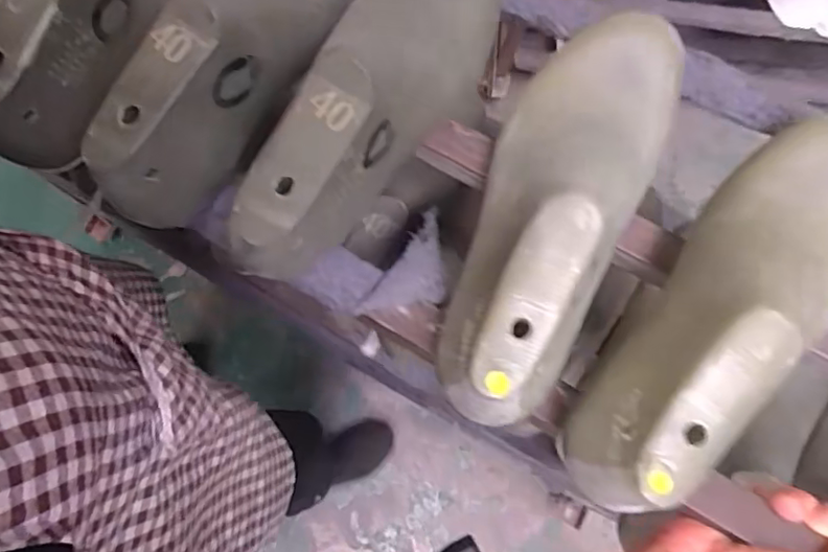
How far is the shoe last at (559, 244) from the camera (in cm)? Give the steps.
Edges: (645, 14), (459, 414)
Real span ≈ 22.8 cm
Span in pixels = √((645 − 459)² + (414 − 14)²) = 441 px
Focal length ≈ 620 px
Depth = focal length × real span / span in pixels = 620 × 22.8 / 441 = 32.1 cm
